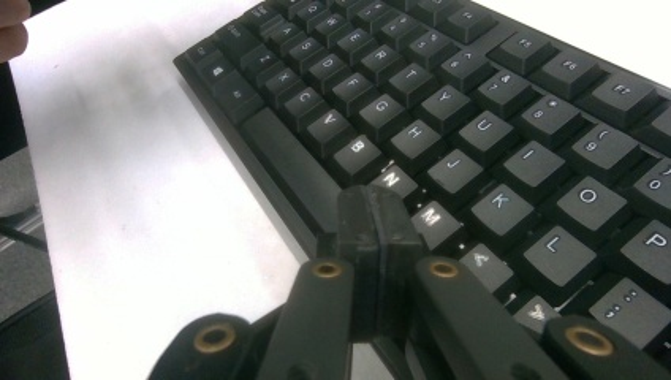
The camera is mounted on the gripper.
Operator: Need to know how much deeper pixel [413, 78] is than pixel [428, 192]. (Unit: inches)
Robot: ~0.8 inches
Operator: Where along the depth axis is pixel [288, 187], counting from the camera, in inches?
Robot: ~4.9 inches
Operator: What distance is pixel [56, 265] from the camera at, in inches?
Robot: ~6.0 inches
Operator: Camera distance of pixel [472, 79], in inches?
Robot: ~5.1 inches
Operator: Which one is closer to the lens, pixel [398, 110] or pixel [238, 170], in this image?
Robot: Pixel [398, 110]
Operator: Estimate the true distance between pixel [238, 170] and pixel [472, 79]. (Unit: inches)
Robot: ~4.2 inches
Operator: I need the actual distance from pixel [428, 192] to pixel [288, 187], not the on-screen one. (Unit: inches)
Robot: ~1.9 inches
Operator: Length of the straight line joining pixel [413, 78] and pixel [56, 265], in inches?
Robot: ~6.8 inches
